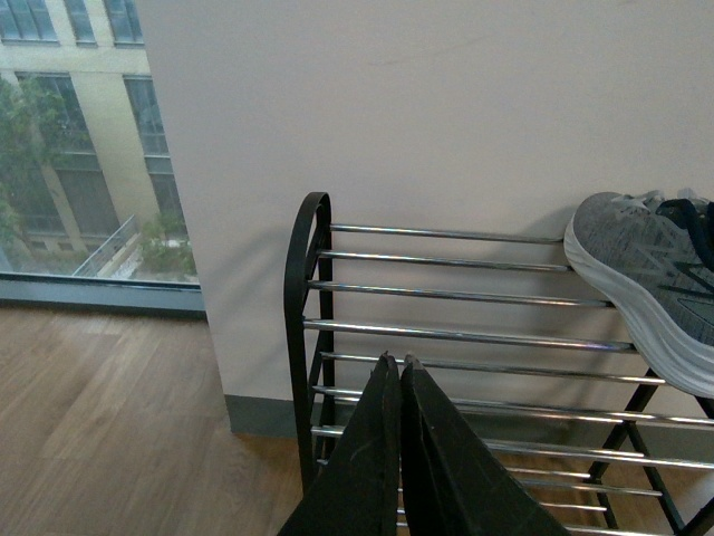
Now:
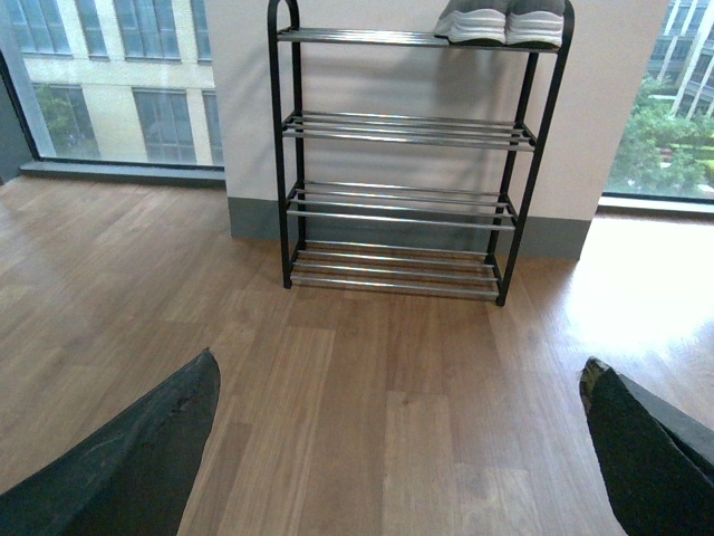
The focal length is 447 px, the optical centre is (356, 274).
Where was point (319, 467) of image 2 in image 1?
hidden
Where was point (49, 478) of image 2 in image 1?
on the gripper
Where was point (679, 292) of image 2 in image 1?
hidden
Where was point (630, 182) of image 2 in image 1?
hidden
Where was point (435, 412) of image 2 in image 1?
hidden
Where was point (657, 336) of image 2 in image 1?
hidden
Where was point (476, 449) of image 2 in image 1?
hidden
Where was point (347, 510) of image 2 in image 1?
out of view
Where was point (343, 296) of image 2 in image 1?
hidden
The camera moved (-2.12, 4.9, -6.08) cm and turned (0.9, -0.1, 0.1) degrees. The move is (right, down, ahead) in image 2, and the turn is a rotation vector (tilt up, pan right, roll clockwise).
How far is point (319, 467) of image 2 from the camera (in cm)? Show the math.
Same point in image 1: hidden, so can't triangulate
Estimated depth ≈ 63.9 cm
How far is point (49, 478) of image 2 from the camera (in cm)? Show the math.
Same point in image 1: it moves with the camera, so can't triangulate
Estimated depth ≈ 6.2 cm
